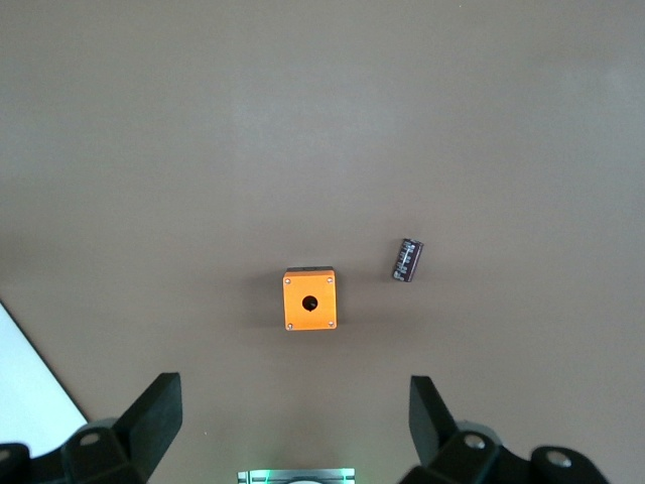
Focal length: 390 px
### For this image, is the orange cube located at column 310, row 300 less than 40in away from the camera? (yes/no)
yes

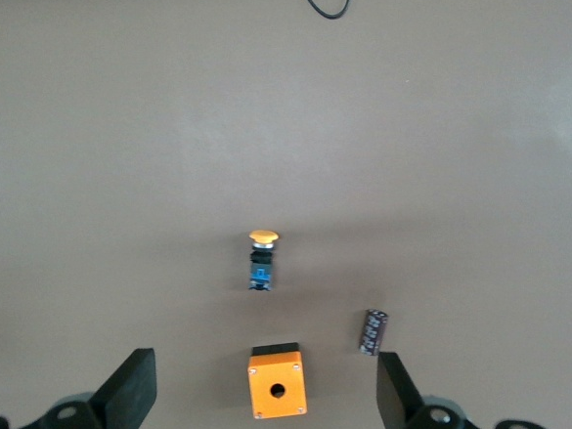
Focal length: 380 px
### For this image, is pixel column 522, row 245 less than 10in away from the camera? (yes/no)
no

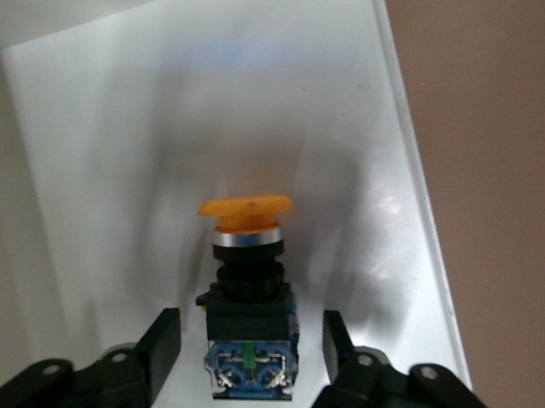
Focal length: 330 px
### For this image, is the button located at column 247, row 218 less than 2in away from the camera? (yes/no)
no

